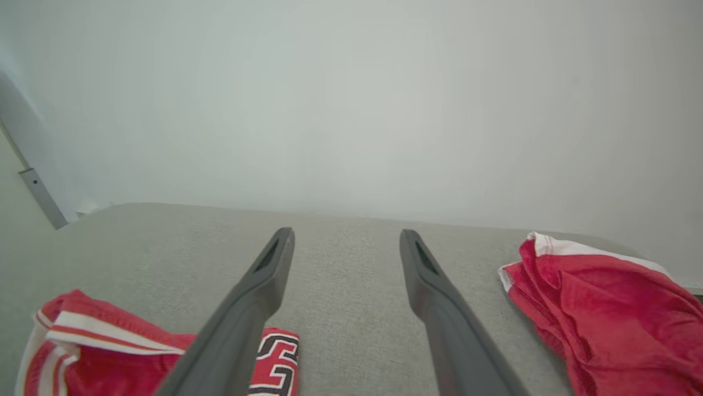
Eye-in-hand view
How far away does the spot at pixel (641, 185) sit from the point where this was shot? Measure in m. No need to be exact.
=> 0.56 m
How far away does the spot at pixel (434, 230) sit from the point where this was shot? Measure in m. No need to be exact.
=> 0.42 m
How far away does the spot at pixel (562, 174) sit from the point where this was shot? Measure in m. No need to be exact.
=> 0.59 m
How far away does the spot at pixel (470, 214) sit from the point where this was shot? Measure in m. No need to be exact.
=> 0.68 m
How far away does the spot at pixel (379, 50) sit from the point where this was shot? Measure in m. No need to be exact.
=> 0.55 m
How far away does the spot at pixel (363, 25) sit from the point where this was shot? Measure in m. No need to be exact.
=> 0.53 m
